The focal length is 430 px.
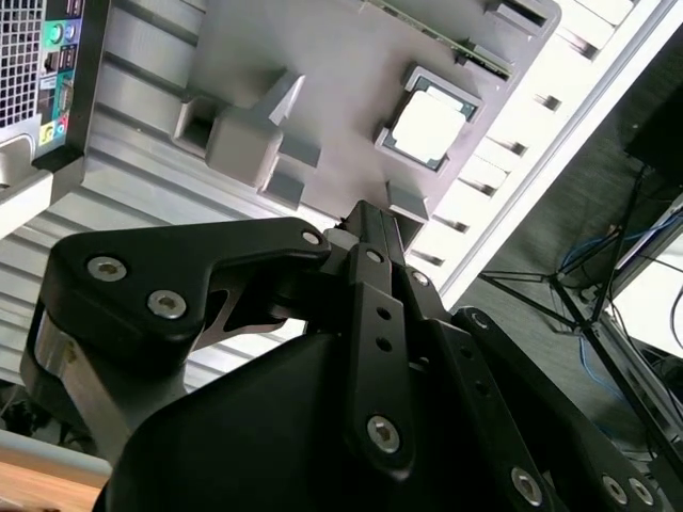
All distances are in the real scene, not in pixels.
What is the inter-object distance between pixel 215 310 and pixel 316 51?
254mm

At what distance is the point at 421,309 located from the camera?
10.8 centimetres

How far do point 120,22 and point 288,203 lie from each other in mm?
174

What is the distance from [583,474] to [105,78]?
0.370m

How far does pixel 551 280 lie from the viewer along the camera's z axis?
124.4 cm

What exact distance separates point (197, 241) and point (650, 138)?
1.341 m

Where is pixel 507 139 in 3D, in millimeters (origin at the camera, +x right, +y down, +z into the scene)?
(132, -90, 332)

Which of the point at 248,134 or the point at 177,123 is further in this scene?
the point at 177,123

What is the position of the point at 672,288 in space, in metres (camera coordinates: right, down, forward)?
(0.989, 0.103, 1.242)

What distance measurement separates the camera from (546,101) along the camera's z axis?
316mm

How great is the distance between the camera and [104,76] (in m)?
0.316

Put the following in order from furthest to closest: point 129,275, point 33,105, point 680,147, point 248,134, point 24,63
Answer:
point 680,147 → point 33,105 → point 24,63 → point 248,134 → point 129,275

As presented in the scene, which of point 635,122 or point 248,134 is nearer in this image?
point 248,134

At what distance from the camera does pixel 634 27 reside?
28.7cm

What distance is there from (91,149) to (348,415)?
14.50 inches

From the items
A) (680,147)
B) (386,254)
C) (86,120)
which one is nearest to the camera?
(386,254)

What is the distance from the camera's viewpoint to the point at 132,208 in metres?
0.374

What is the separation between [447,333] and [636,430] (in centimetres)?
218.4

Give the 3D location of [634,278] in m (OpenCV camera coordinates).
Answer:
(0.864, 0.073, 1.228)

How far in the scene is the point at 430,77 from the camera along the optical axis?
29.1 centimetres

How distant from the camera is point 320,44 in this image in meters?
0.294

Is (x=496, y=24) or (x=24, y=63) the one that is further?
(x=496, y=24)

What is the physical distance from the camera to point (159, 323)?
69 mm
